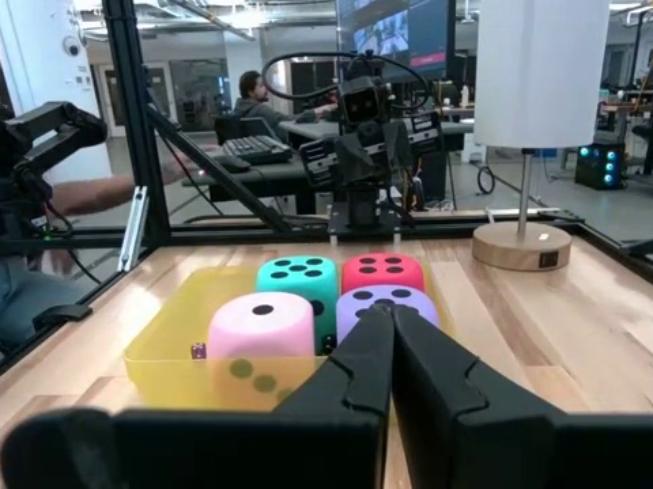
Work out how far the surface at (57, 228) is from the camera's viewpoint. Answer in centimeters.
83.2 centimeters

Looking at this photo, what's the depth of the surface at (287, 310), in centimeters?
35.6 centimeters

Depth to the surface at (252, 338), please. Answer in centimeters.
32.6 centimeters

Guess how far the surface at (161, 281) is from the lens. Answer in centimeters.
64.0 centimeters

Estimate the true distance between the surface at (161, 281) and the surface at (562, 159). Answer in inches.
229.3 inches

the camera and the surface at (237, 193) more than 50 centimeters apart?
yes

